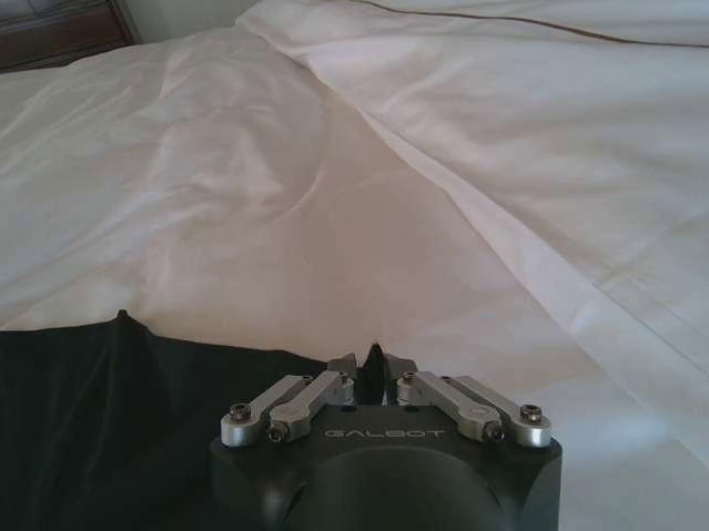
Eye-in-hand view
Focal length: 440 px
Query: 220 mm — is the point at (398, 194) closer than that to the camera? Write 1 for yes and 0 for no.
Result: 0
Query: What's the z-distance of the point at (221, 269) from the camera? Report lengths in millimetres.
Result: Around 321 mm.
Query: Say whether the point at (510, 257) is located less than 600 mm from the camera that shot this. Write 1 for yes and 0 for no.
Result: 1
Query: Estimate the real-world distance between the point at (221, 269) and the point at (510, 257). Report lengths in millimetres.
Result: It comes to 202 mm.
